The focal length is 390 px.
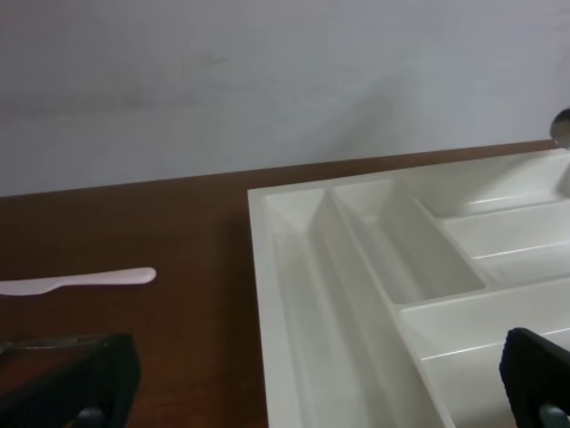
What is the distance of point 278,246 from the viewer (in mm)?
433

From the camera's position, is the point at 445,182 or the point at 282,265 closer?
the point at 282,265

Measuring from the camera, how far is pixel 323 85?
1.865ft

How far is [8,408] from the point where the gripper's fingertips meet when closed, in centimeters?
6.0

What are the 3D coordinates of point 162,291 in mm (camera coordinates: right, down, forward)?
(-118, 76, 389)

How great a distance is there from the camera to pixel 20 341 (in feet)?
1.145

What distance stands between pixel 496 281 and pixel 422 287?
0.072 meters

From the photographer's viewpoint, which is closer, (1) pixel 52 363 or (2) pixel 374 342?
(2) pixel 374 342

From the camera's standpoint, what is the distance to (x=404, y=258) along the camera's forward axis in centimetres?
38.7

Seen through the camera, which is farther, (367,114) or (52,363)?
(367,114)

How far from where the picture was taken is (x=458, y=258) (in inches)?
12.19

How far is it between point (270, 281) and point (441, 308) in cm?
13.0

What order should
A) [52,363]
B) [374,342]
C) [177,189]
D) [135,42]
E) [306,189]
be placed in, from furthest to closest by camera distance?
[177,189], [135,42], [306,189], [52,363], [374,342]

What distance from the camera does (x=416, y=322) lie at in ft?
0.868

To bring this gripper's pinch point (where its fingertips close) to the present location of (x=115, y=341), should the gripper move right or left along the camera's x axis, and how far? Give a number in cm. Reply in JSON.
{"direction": "left", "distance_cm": 4.7}

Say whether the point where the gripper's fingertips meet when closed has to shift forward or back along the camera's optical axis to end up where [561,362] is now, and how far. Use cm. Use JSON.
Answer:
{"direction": "back", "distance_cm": 2.6}

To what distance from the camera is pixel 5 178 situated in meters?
0.601

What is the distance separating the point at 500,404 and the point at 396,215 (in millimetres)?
224

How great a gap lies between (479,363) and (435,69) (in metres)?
0.453

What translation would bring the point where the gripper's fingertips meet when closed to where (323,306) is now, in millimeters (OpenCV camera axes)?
(27, 49, 250)

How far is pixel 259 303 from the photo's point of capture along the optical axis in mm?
283

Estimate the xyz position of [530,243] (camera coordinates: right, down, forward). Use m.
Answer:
(0.255, 0.030, 0.376)

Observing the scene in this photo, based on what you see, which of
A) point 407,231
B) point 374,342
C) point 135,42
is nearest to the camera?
point 374,342

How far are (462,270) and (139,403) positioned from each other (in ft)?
0.867

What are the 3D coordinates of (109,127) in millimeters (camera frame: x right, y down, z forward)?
(-248, -123, 577)

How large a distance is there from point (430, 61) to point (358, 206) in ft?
0.933

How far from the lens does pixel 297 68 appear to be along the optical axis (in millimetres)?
556
